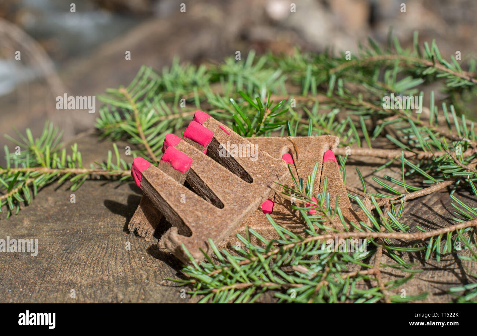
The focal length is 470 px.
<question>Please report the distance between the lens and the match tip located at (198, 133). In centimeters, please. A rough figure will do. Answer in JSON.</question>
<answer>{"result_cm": 22}</answer>
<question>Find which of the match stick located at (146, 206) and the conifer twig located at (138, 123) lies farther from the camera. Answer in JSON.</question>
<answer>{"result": "conifer twig"}</answer>
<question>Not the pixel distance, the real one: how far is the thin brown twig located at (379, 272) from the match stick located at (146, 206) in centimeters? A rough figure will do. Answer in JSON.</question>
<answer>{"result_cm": 11}</answer>
